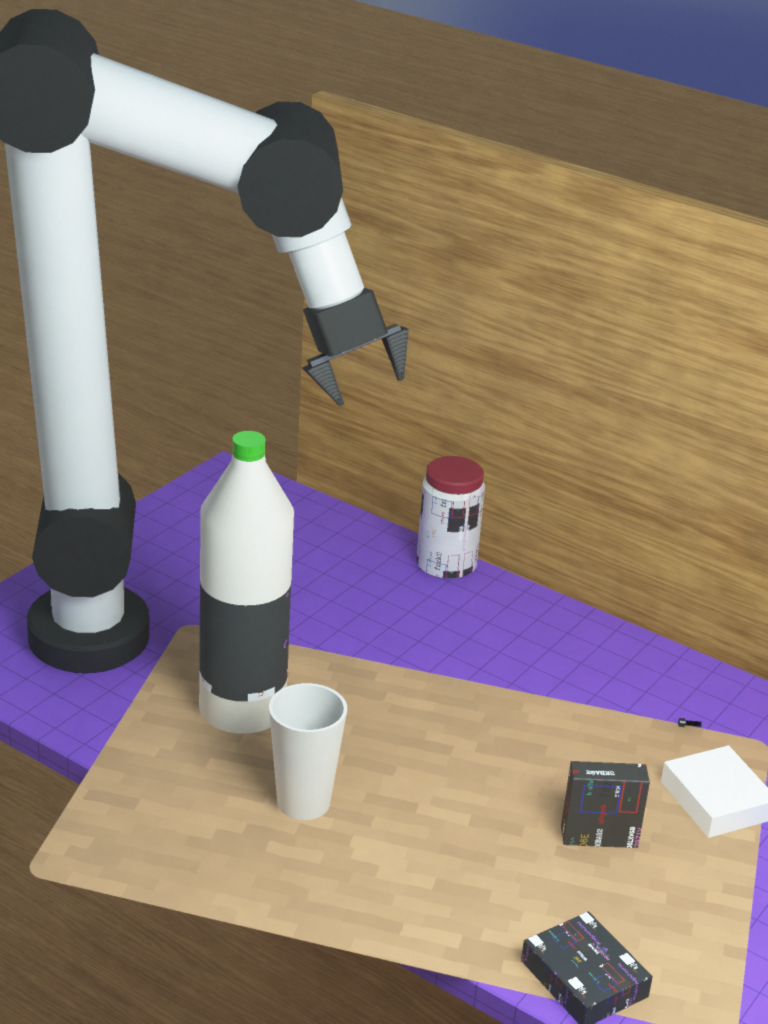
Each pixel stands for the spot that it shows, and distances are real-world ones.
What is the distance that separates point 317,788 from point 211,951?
1066mm

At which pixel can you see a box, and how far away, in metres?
(717, 790), 1.682 metres

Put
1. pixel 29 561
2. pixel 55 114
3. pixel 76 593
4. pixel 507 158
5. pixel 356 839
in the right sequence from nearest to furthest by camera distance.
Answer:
pixel 55 114 → pixel 356 839 → pixel 76 593 → pixel 507 158 → pixel 29 561

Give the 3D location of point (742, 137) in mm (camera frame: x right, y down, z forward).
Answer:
(1179, -1232, 5810)

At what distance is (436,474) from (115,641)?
1.319ft

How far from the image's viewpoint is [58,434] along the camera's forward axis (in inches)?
66.91

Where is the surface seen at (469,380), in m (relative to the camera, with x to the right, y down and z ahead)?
(0.105, -0.162, 2.177)

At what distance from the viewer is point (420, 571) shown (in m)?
2.02

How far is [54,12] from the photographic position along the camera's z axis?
1564 mm

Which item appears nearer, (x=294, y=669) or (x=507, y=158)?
(x=294, y=669)

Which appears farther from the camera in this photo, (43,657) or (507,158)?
(507,158)

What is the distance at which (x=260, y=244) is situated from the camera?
482.3 cm

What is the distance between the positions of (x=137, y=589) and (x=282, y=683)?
0.28 m

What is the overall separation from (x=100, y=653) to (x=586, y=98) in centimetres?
463.2

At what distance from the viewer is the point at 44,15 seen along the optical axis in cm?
155.5

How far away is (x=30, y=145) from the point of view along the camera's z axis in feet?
5.01

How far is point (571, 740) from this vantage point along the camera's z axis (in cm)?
177.5

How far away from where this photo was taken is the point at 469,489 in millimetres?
1947
